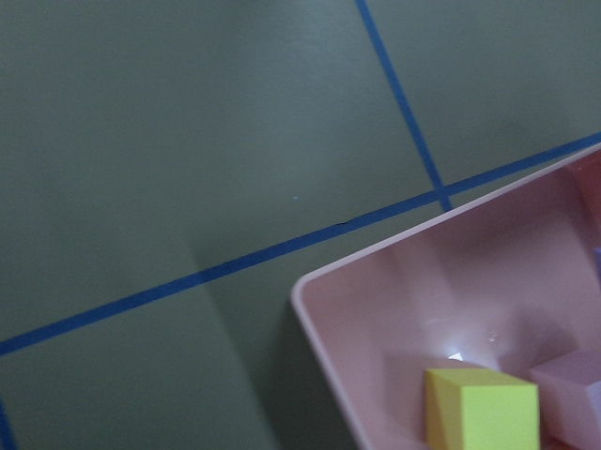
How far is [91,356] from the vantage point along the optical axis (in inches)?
13.14

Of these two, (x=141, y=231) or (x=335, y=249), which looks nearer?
(x=141, y=231)

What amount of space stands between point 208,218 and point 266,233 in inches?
1.95

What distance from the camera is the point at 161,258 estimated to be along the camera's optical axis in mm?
350

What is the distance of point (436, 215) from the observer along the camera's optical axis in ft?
1.29

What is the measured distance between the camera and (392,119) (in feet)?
1.30

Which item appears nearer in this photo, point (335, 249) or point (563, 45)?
point (335, 249)

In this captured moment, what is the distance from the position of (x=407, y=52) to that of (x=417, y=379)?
0.966ft

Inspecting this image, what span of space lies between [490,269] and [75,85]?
0.39m

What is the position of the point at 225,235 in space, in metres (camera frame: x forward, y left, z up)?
(0.361, 0.062, -0.007)

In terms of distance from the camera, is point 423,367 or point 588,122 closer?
point 423,367

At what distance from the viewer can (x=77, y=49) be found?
358mm

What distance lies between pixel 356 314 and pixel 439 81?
23.0 cm

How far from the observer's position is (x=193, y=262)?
35.4 centimetres

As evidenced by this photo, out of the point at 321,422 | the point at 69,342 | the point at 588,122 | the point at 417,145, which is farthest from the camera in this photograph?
the point at 588,122

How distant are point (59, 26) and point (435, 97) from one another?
1.085 ft

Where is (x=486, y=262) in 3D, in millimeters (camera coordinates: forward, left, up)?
(392, -168, -33)

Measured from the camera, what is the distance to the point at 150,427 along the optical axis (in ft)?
1.10

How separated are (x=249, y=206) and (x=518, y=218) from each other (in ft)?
0.81

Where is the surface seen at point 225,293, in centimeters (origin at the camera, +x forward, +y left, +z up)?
(35.5, 6.1, -5.5)

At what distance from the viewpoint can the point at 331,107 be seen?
0.39 meters

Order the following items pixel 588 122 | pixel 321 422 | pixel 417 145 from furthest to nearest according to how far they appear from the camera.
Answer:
1. pixel 588 122
2. pixel 417 145
3. pixel 321 422

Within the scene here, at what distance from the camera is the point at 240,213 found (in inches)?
14.36
